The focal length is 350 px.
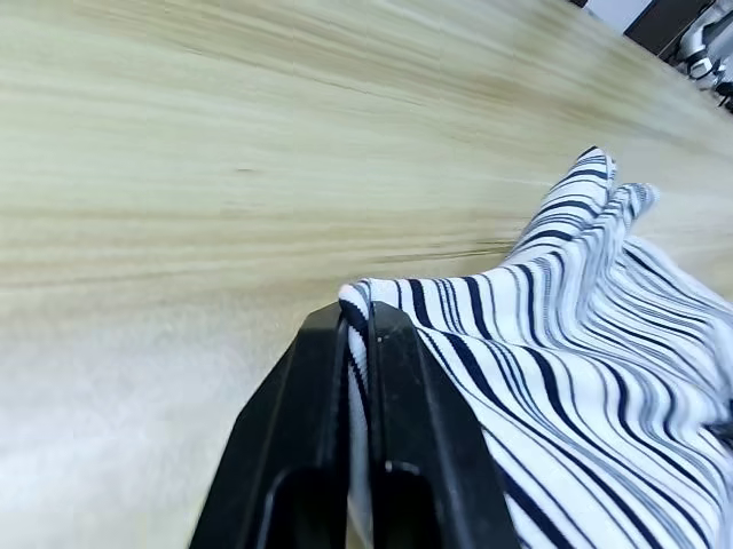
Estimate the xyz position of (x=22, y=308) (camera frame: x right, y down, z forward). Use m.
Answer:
(-0.086, 0.004, 0.085)

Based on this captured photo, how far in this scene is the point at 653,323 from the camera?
184 mm

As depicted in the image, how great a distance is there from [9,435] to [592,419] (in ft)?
0.55

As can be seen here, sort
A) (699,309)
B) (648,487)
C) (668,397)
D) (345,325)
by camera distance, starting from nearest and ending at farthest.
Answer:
1. (345,325)
2. (648,487)
3. (668,397)
4. (699,309)

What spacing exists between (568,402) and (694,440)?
69 mm

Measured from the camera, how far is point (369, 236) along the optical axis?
152 millimetres

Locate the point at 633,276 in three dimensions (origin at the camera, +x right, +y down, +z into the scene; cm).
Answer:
(15.7, -1.0, 20.6)

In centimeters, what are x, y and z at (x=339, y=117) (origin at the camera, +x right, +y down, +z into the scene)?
(-1.6, -9.4, 18.5)

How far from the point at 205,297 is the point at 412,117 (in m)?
0.17

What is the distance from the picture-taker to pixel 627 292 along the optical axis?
19.4 centimetres

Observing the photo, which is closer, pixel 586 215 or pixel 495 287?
pixel 495 287

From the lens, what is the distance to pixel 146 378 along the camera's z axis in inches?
3.60

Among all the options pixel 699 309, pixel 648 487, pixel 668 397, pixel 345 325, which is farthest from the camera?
pixel 699 309

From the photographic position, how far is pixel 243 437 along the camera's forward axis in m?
0.06

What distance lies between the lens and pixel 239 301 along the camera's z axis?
113 millimetres

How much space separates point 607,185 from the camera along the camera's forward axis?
188 mm

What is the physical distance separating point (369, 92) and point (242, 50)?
7.3 centimetres

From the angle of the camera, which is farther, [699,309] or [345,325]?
[699,309]

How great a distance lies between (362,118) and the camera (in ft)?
0.64

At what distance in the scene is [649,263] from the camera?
8.50 inches

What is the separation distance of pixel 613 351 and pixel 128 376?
0.18 meters

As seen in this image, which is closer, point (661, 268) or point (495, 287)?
point (495, 287)
